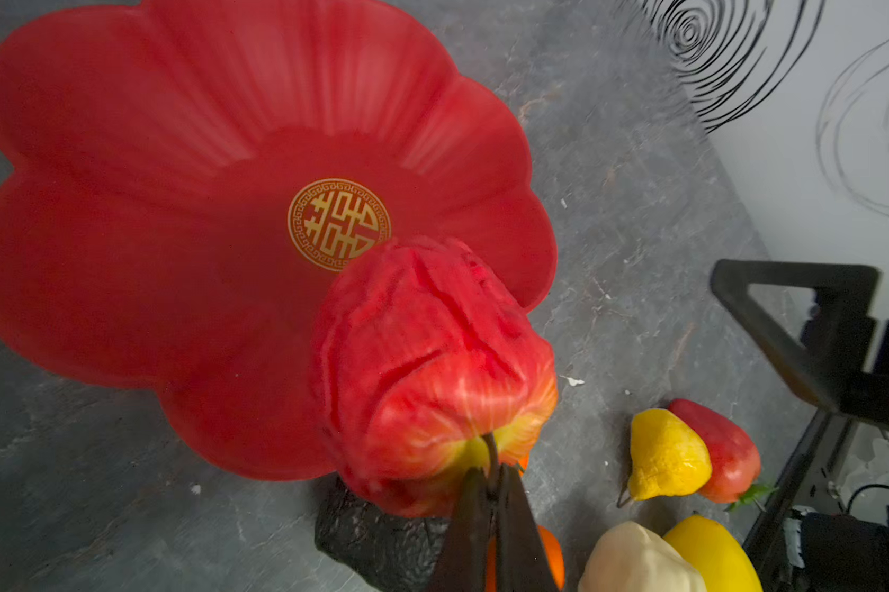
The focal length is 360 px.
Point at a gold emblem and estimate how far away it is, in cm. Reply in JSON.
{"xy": [339, 220], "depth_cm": 22.4}
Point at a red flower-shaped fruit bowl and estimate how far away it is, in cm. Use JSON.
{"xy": [240, 127], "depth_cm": 20.6}
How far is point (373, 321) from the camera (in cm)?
8.8
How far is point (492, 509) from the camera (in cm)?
7.9
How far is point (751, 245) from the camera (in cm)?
48.2
